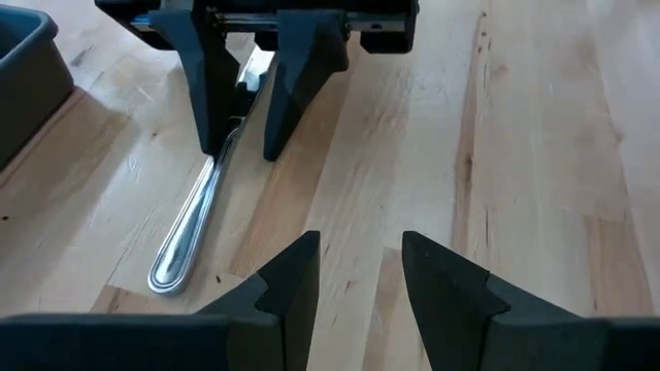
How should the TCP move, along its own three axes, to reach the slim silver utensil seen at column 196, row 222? Left by 8.4 centimeters / down by 2.4 centimeters / forward by 6.7 centimeters.
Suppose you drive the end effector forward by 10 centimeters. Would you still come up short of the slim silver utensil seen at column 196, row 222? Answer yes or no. No.
